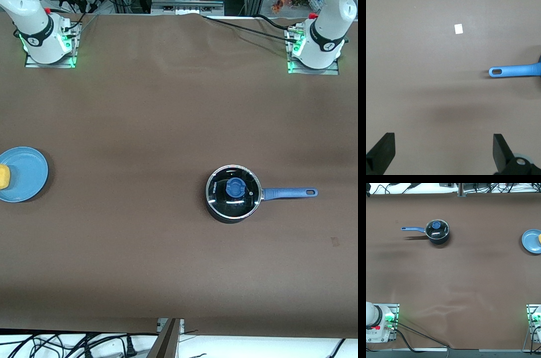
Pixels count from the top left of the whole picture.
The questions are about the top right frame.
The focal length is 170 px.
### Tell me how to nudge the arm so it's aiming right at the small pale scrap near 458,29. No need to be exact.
right: 2 centimeters, then up: 17 centimeters

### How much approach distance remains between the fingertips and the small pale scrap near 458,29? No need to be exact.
40 centimeters

